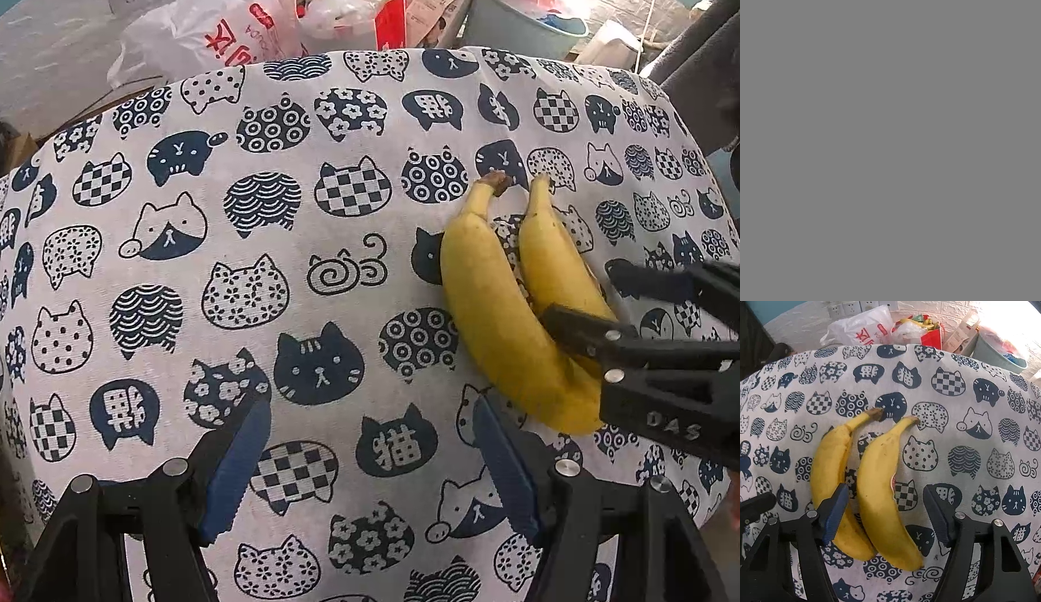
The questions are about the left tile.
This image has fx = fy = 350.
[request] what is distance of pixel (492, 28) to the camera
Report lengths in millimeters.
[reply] It's about 474 millimeters away.
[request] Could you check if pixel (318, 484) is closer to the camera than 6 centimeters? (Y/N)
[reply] N.
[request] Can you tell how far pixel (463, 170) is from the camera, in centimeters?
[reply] Looks like 19.3 centimeters.
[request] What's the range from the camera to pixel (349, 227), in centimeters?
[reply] The camera is 17.7 centimeters from pixel (349, 227).
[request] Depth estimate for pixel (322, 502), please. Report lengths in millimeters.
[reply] Estimated at 140 millimeters.
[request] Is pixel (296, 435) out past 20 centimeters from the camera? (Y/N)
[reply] N.
